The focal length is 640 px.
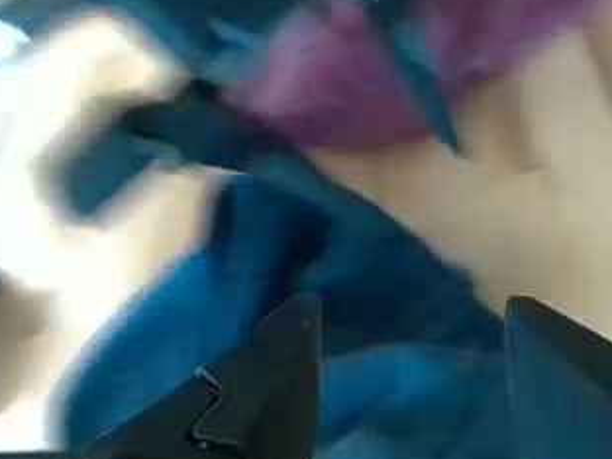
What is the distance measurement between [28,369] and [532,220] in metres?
0.319

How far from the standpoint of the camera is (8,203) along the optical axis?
1.734 feet

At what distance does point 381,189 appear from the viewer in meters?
0.365

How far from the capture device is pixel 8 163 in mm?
562

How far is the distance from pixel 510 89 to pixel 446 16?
0.203ft

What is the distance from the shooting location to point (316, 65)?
34.9cm

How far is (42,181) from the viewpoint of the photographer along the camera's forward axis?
523 millimetres

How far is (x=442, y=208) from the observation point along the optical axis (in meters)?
0.338

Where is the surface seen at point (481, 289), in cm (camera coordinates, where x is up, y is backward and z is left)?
(-2.9, -30.3, -8.6)

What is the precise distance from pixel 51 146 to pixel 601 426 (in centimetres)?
54.4

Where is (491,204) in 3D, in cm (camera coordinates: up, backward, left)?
(1.3, -32.6, -9.7)

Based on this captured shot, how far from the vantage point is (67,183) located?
0.241 metres

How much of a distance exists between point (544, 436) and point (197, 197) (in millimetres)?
364

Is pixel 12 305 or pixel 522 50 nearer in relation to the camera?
pixel 522 50

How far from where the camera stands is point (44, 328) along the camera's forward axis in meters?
0.428

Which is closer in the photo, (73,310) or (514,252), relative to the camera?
(514,252)

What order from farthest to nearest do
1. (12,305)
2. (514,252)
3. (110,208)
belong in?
(12,305), (514,252), (110,208)

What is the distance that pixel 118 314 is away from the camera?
0.405 m

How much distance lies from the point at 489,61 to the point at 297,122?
0.117 m

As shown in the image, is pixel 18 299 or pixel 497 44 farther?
pixel 18 299

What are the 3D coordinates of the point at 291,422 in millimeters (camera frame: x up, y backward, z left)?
(-24, -79, 2)

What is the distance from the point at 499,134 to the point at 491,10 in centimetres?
6.8

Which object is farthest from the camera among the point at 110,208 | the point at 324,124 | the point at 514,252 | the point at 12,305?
the point at 12,305
